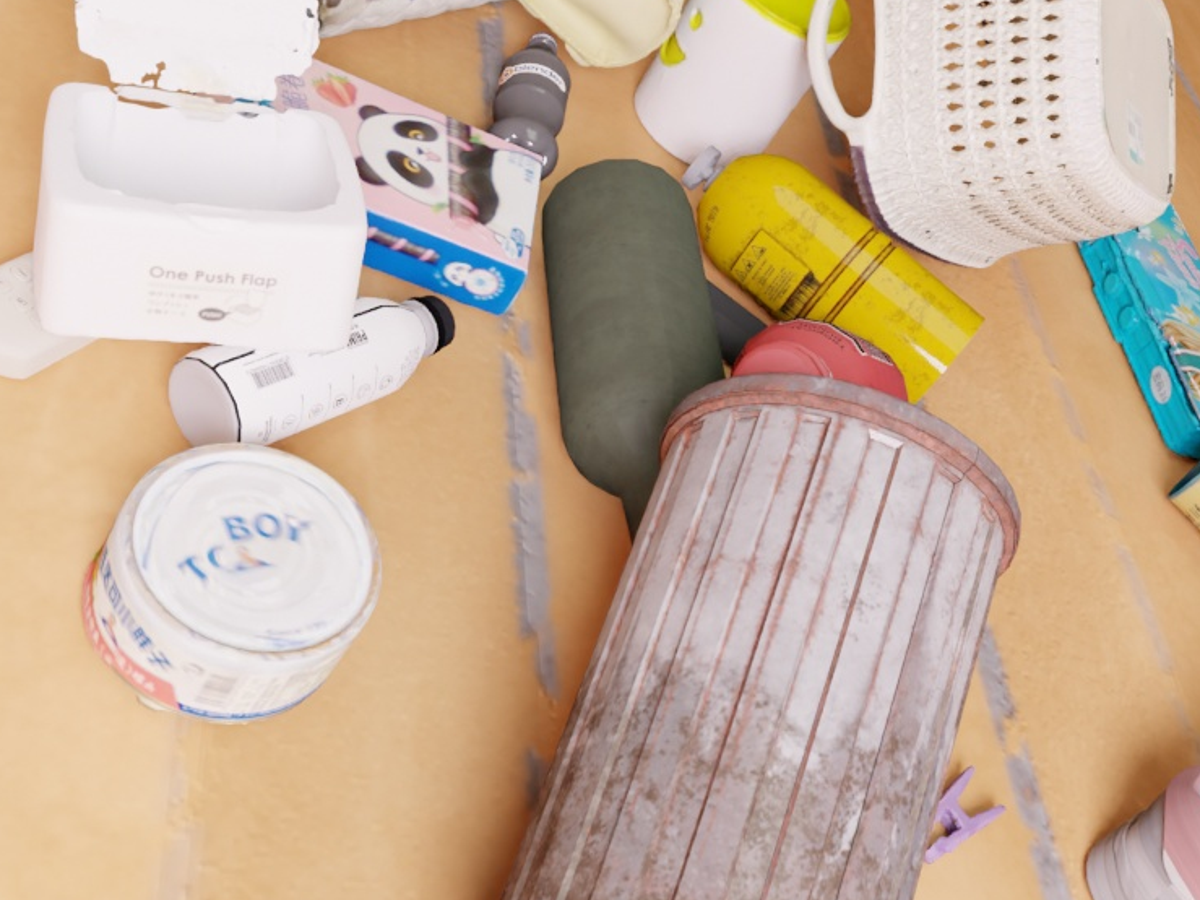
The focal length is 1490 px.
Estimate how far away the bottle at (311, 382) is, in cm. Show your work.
Opposite edges: (172, 415), (454, 328)
Actual span ≈ 11.3 cm
Span in pixels = sqrt((454 - 172)^2 + (415 - 328)^2) = 295 px
Distance = focal length * actual span / span in pixels = 1490 * 11.3 / 295 = 57.1 cm
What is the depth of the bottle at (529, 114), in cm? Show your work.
Opposite edges: (538, 32), (546, 177)
Actual span ≈ 7.3 cm
Span in pixels = sqrt((546 - 538)^2 + (177 - 32)^2) = 145 px
Distance = focal length * actual span / span in pixels = 1490 * 7.3 / 145 = 75.0 cm
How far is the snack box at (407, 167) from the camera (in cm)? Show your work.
Opposite edges: (259, 101), (535, 218)
Actual span ≈ 13.2 cm
Span in pixels = sqrt((535 - 259)^2 + (218 - 101)^2) = 300 px
Distance = focal length * actual span / span in pixels = 1490 * 13.2 / 300 = 65.6 cm
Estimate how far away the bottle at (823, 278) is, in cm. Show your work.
Opposite edges: (712, 178), (945, 371)
Actual span ≈ 15.5 cm
Span in pixels = sqrt((945 - 712)^2 + (371 - 178)^2) = 303 px
Distance = focal length * actual span / span in pixels = 1490 * 15.5 / 303 = 76.2 cm
